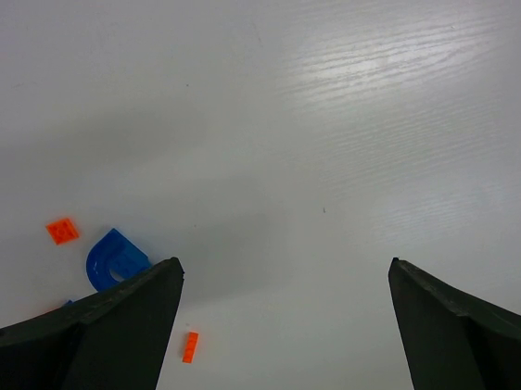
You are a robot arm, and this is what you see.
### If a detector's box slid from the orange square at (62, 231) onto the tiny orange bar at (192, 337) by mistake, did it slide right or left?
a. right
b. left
a. right

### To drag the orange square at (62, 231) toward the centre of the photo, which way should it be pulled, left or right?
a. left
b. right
b. right

